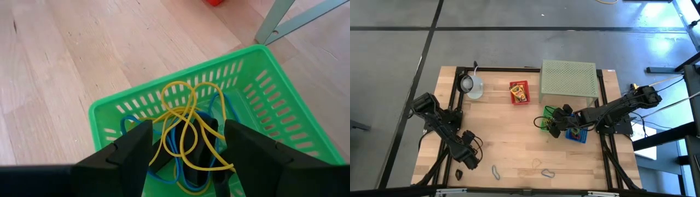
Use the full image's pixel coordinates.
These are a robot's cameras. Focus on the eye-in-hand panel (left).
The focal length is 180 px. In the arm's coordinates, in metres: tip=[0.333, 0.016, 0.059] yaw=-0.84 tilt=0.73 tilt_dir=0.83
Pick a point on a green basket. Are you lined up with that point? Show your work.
Green basket: pixel (262, 104)
Where the gripper would land if lowered vertically: (191, 139)
Gap right in the picture ~ 0.068 m
Gap up in the picture ~ 0.032 m
Picture right, in the arm's axes = (cos(yaw), sin(yaw)) = (cos(-0.84), sin(-0.84)) = (0.667, -0.745)
Picture up, in the arm's axes = (-sin(yaw), cos(yaw)) = (0.745, 0.667)
Move = gap right * picture right + gap up * picture up = 0.068 * (0.667, -0.745) + 0.032 * (0.745, 0.667) = (0.069, -0.029) m
Target = tip + move = (0.333, 0.016) + (0.069, -0.029) = (0.402, -0.013) m
Length of the move = sqrt(0.069**2 + (-0.029)**2) = 0.075 m
Lined up (within 0.02 m)? 0.075 >= 0.02, so no
